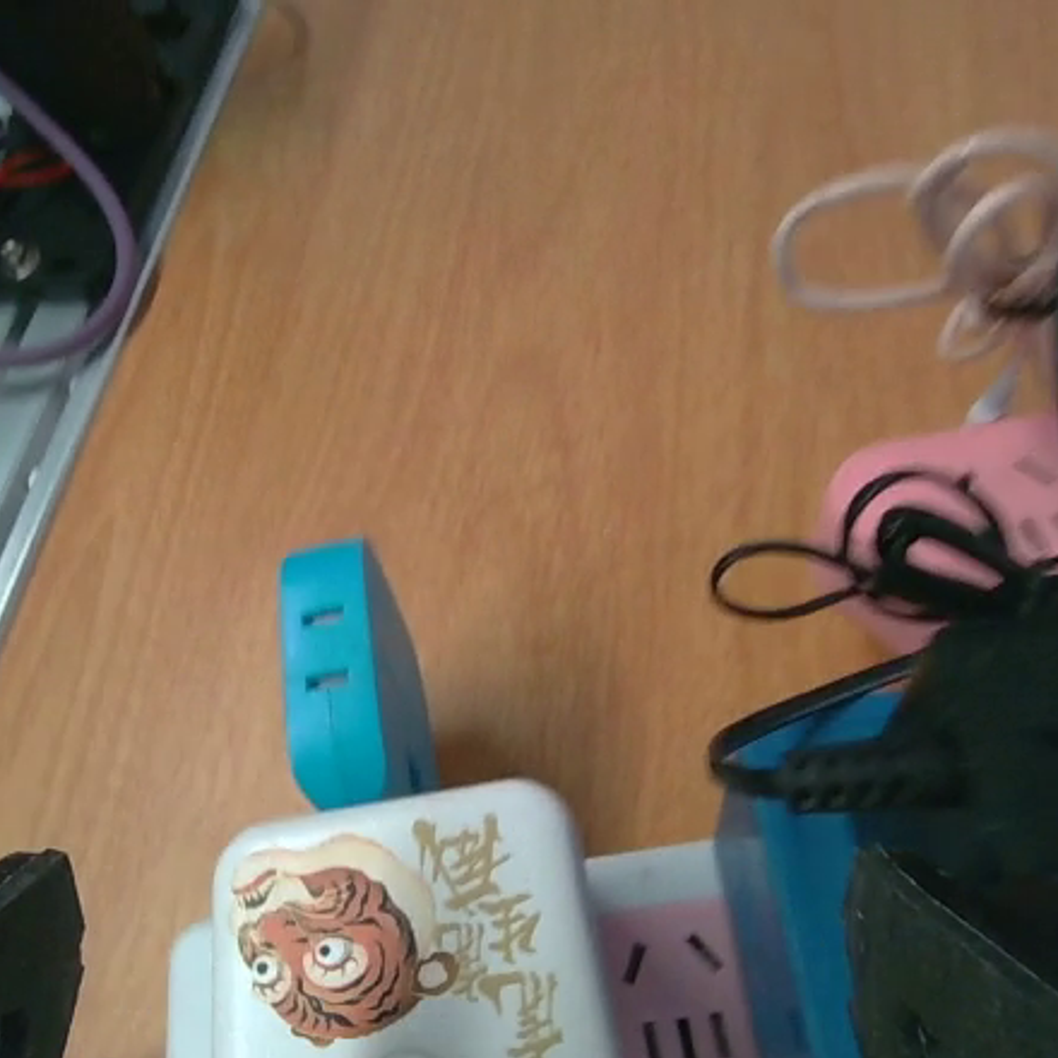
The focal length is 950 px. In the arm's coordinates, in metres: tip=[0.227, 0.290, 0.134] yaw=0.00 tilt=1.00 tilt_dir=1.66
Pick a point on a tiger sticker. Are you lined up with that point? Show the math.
Tiger sticker: pixel (409, 953)
Spot straight below the gripper: (497, 967)
Gap right in the image ~ -0.012 m
Gap up in the image ~ 0.002 m
Image right, in the arm's axes = (cos(yaw), sin(yaw)) = (cos(0.00), sin(0.00)) = (1.000, 0.000)
Image up, in the arm's axes = (-sin(yaw), cos(yaw)) = (0.000, 1.000)
Move = gap right * image right + gap up * image up = -0.012 * (1.000, 0.000) + 0.002 * (0.000, 1.000) = (-0.012, 0.002) m
Goal = tip + move = (0.227, 0.290) + (-0.012, 0.002) = (0.215, 0.292) m
Distance to move = sqrt((-0.012)**2 + 0.002**2) = 0.012 m
Lined up (within 0.02 m)? 0.012 < 0.02, so yes
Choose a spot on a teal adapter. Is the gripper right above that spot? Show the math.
Teal adapter: pixel (345, 662)
Spot straight below the gripper: (497, 967)
Gap right in the image ~ -0.026 m
Gap up in the image ~ 0.051 m
Image right, in the arm's axes = (cos(yaw), sin(yaw)) = (cos(0.00), sin(0.00)) = (1.000, 0.000)
Image up, in the arm's axes = (-sin(yaw), cos(yaw)) = (0.000, 1.000)
Move = gap right * image right + gap up * image up = -0.026 * (1.000, 0.000) + 0.051 * (0.000, 1.000) = (-0.026, 0.051) m
Goal = tip + move = (0.227, 0.290) + (-0.026, 0.051) = (0.201, 0.341) m
Distance to move = sqrt((-0.026)**2 + 0.051**2) = 0.057 m
Lined up (within 0.02 m)? 0.057 >= 0.02, so no
